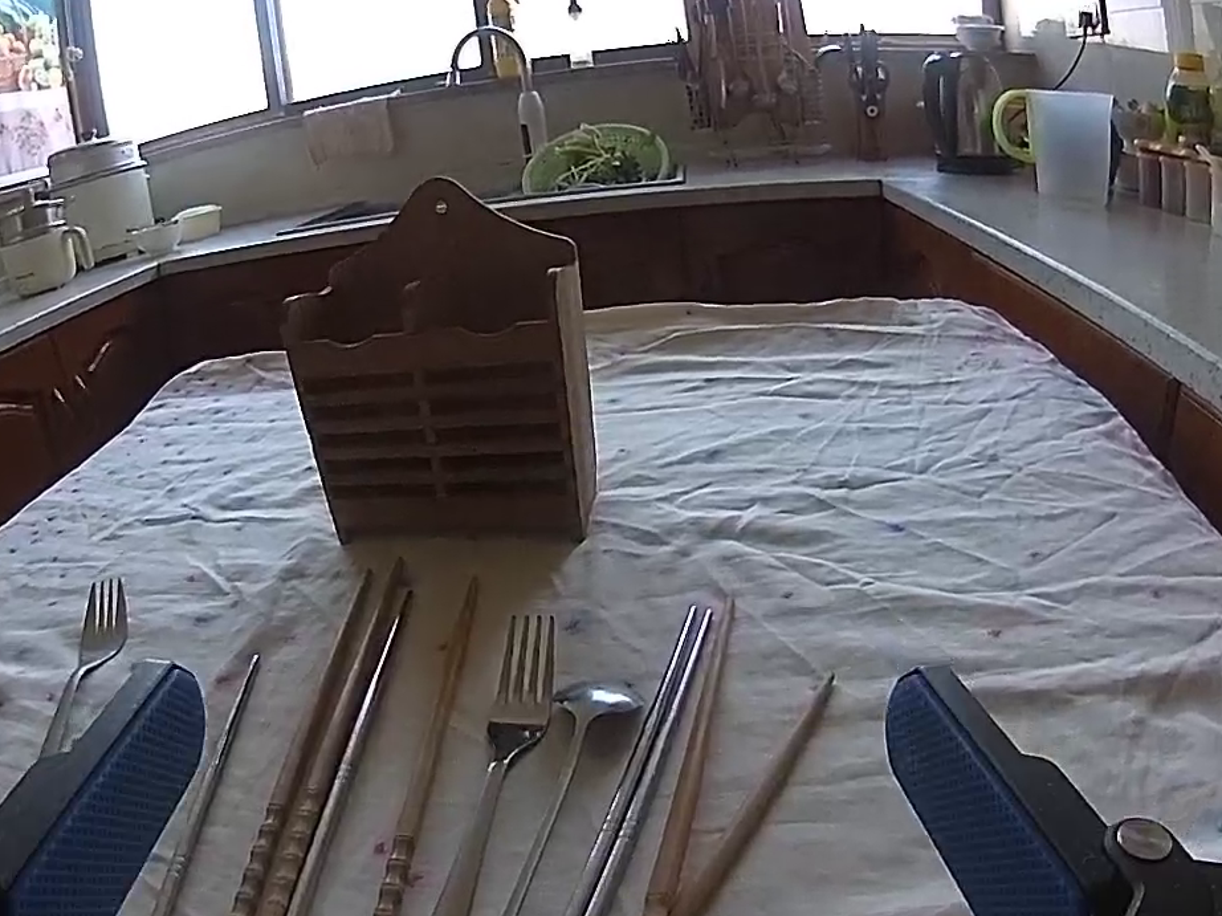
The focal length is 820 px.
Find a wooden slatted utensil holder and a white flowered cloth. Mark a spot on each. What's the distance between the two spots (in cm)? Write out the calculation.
Wooden slatted utensil holder: at (447, 423), depth: about 41.1 cm
White flowered cloth: at (989, 526), depth: about 36.5 cm
Gap in the image plane: about 27.7 cm
Depth gap = 41.1 - 36.5 = 4.6 cm
Total distance = sqrt(gap in the image plane^2 + depth gap^2) = sqrt(27.7^2 + 4.6^2) = 28.1 cm
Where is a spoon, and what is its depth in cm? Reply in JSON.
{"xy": [599, 703], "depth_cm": 29.9}
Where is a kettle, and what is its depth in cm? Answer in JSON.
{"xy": [964, 117], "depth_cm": 124.7}
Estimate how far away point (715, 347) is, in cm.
65.9
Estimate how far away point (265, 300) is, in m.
1.55
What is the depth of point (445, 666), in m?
0.33
